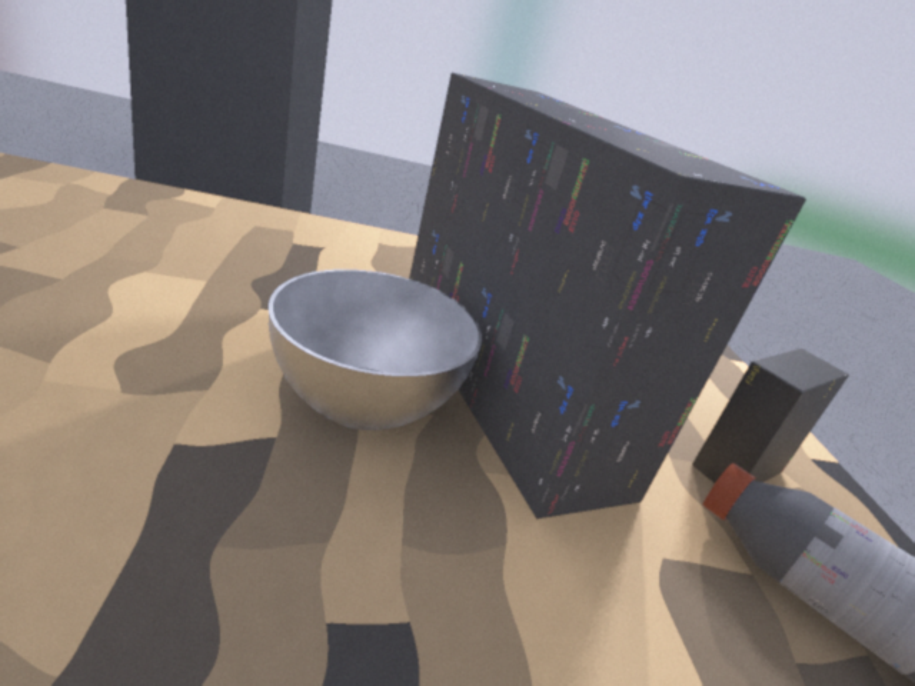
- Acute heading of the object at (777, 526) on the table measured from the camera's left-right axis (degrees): 47
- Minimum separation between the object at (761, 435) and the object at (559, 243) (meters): 0.063
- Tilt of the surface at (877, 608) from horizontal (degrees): 72
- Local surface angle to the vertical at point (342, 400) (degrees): 18
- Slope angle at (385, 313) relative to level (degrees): 69
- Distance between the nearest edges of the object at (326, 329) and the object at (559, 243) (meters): 0.006
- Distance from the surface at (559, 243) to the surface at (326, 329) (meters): 0.171
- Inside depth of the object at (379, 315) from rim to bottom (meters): 0.059
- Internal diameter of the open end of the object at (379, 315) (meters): 0.119
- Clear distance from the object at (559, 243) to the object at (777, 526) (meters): 0.028
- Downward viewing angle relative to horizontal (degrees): 29
